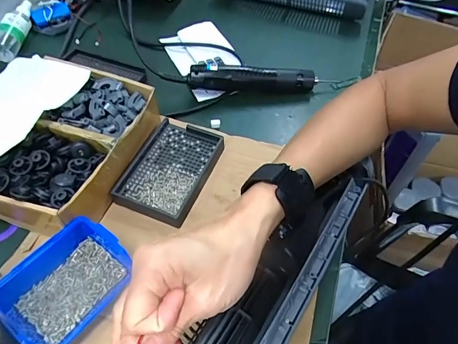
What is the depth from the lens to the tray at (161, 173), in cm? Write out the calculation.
Opposite edges: (191, 126), (141, 214)
Actual size parallel to the image plane ≈ 13.1 cm
Size in the image = √((191 - 141)² + (214 - 126)²) = 101 px
Focal length ≈ 340 px
Depth = focal length × actual size / size in the image = 340 × 13.1 / 101 = 44.1 cm
